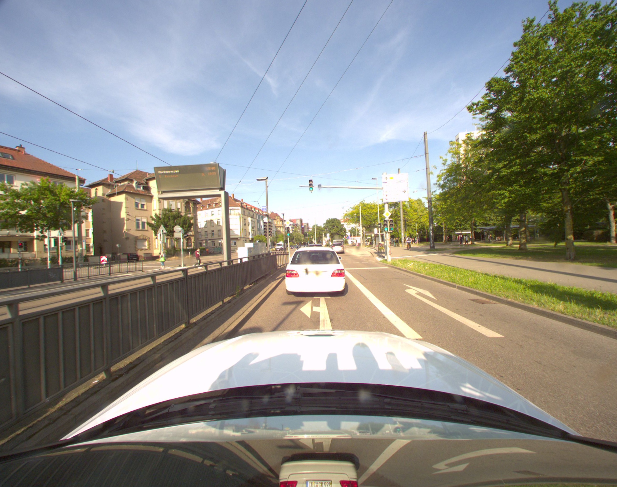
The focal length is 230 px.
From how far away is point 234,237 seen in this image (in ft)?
237

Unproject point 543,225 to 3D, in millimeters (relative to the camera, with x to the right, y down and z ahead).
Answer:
(12727, -895, 12747)

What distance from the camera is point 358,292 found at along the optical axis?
7240 mm

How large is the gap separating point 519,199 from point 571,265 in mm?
4499

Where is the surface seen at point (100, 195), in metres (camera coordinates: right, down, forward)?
(-38.88, -8.43, 42.29)

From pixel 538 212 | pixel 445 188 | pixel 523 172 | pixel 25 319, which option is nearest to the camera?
pixel 25 319

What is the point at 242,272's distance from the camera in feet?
21.6

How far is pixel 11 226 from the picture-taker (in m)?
25.8

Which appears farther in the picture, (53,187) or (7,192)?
(53,187)

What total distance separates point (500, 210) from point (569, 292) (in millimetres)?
9924

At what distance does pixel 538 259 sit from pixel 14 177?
2146 inches

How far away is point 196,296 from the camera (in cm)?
413

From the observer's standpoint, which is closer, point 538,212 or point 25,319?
point 25,319

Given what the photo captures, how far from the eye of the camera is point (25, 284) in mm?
11040

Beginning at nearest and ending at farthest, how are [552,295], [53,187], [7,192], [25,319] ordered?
[552,295] < [25,319] < [7,192] < [53,187]

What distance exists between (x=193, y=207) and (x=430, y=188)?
4955cm

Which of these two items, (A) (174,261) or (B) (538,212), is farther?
(A) (174,261)

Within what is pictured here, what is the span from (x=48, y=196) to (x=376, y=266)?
33.7m

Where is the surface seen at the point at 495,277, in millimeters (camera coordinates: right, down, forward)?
(6254, 1187, 7899)

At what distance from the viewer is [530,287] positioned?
6070mm

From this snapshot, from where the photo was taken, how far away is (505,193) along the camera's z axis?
1223 centimetres

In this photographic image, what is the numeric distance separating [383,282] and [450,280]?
2289 mm

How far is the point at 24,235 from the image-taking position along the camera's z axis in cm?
2978
